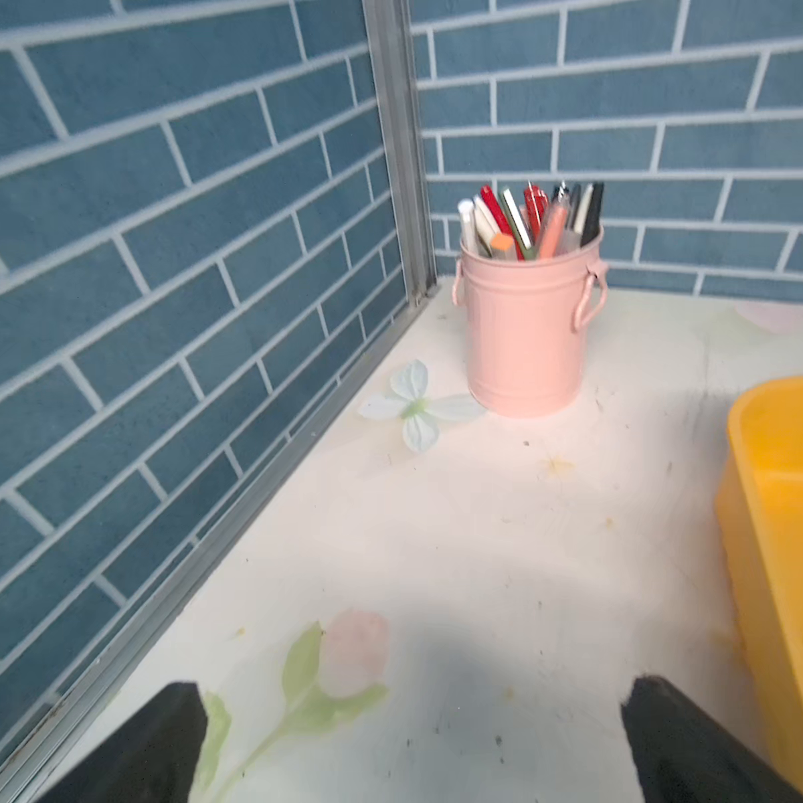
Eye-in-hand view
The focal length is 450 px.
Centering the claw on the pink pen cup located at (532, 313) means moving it 0.077 m right and 0.013 m up.
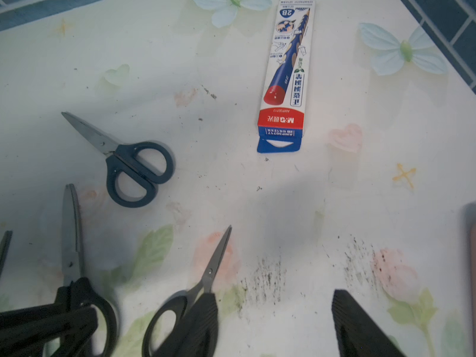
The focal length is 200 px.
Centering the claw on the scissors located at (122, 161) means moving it 0.157 m left and 0.011 m up.
